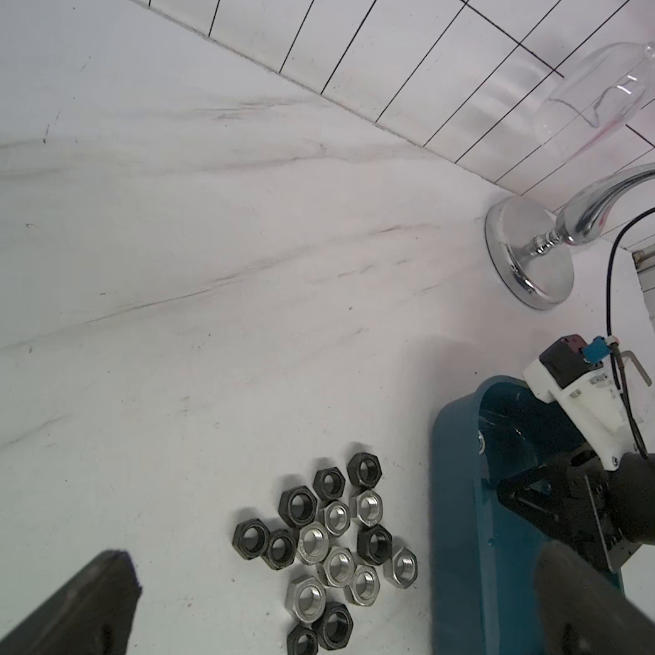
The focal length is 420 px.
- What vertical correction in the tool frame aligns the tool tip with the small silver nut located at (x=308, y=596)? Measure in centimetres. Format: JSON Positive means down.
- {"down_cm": 19.7}
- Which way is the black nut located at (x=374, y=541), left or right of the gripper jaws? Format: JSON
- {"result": "right"}
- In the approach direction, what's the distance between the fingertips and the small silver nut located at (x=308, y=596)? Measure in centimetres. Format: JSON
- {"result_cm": 11.6}
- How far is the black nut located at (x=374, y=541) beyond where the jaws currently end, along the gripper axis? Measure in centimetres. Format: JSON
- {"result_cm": 15.8}
